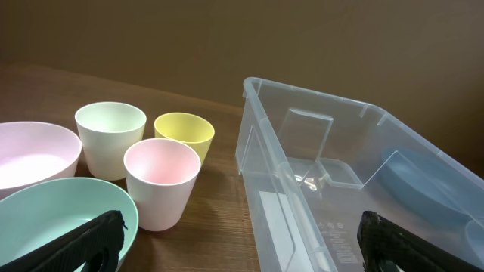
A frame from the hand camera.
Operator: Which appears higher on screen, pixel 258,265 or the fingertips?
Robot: the fingertips
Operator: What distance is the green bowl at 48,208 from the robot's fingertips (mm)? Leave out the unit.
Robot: 240
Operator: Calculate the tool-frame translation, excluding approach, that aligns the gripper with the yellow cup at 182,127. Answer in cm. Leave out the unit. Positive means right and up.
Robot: -8.5, -6.9
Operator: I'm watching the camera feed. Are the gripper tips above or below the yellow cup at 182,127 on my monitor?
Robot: below
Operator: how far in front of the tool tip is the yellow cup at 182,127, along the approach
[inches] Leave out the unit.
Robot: 9.7
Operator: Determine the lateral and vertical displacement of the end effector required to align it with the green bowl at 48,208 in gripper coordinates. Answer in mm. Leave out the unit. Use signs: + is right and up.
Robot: -190, -96
